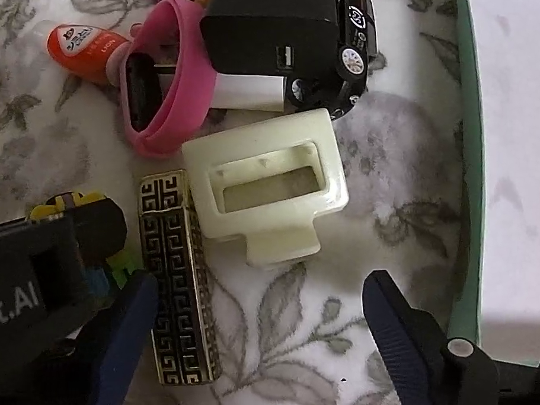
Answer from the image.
Operator: If the gold-and-black patterned lighter were pushed directly toward the centre of the photo, which way would it move in the image, left or right?
1: left
2: right
Robot: 2: right
Operator: Moving sideways at a steady speed, the gold-and-black patterned lighter would exit the picture slowest by heading which way, left or right?
1: right
2: left
Robot: 1: right
